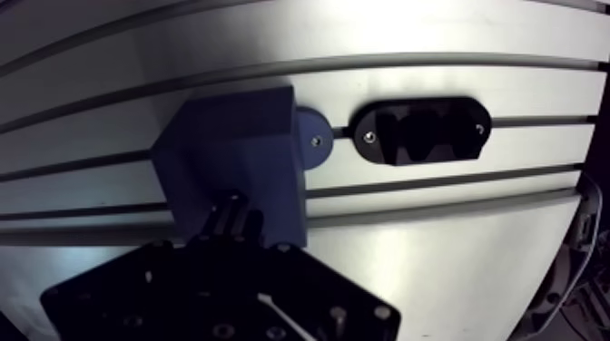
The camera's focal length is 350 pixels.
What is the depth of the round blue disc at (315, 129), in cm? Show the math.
True size ≈ 3.9 cm
Edges: (313, 108), (320, 164)
Size in pixels = √((320 - 313)² + (164 - 108)²) = 56 px
Distance from the camera = focal length × true size / size in pixels = 350 × 3.9 / 56 = 24.4 cm
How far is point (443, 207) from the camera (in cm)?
27.5
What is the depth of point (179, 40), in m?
0.20
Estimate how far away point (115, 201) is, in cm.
27.1
